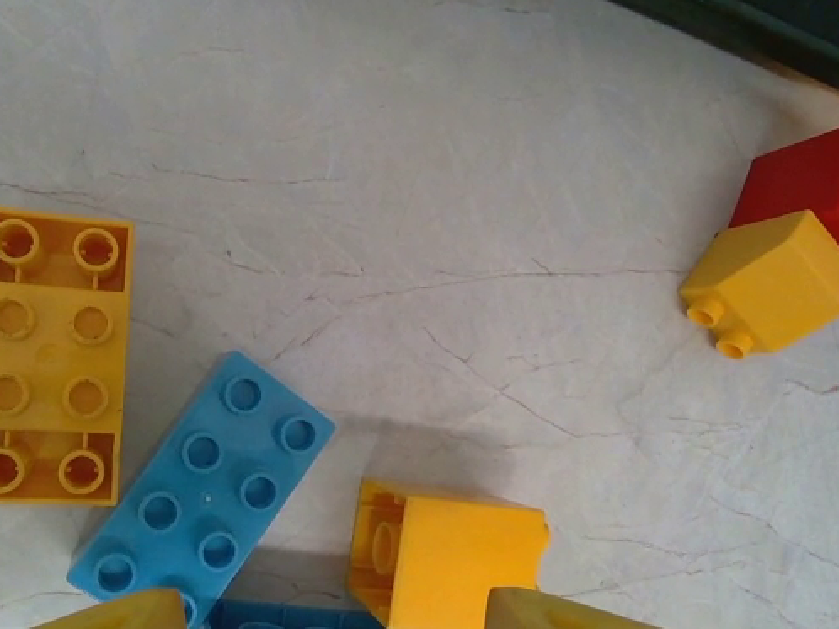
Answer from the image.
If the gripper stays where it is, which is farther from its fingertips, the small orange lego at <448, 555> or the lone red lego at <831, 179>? the lone red lego
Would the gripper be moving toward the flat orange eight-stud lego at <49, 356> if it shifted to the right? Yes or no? no
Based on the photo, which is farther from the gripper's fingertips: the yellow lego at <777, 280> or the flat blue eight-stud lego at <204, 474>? the yellow lego
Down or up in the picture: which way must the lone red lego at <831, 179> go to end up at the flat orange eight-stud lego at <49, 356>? down
